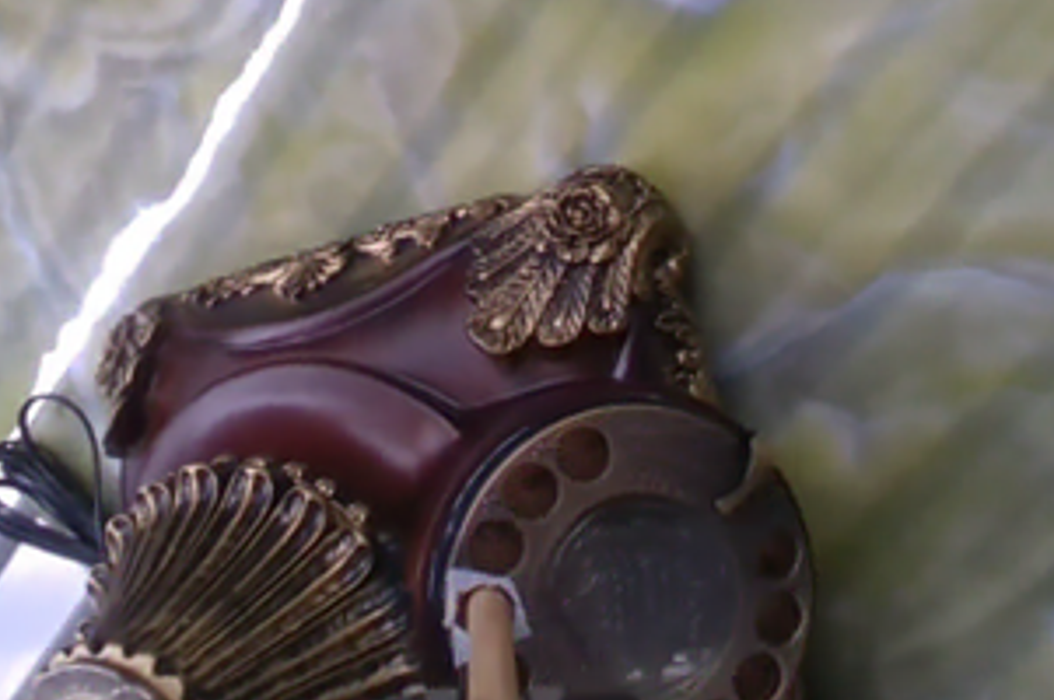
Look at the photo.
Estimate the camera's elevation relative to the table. 38cm
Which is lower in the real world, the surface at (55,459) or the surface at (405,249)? The surface at (55,459)
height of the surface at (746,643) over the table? 7cm
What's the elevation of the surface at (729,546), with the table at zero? 7cm
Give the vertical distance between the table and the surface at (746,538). 7cm
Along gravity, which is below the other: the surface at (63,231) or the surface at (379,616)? The surface at (63,231)
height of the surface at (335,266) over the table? 4cm
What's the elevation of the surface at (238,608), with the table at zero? 13cm
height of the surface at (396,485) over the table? 9cm
